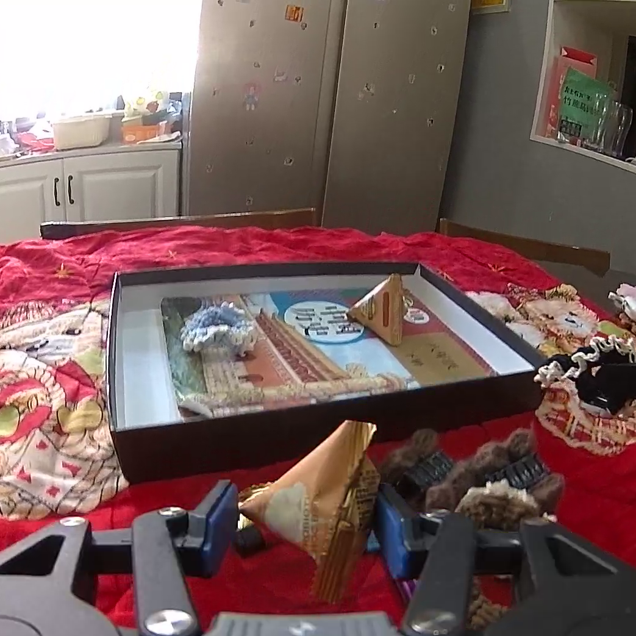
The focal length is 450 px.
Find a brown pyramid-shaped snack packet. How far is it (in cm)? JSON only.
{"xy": [381, 310], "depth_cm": 38.6}
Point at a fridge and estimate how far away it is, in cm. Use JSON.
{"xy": [324, 103], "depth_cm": 124.4}
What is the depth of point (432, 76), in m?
1.264
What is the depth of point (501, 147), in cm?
127.8
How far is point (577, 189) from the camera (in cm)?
103.8
